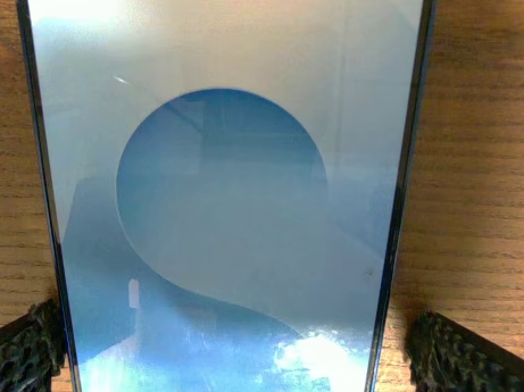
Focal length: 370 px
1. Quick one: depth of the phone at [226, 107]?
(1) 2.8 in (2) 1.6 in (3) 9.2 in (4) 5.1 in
1
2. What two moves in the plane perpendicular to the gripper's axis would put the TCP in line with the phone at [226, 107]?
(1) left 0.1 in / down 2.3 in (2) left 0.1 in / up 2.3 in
2
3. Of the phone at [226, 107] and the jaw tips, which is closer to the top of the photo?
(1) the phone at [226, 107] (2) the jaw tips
1
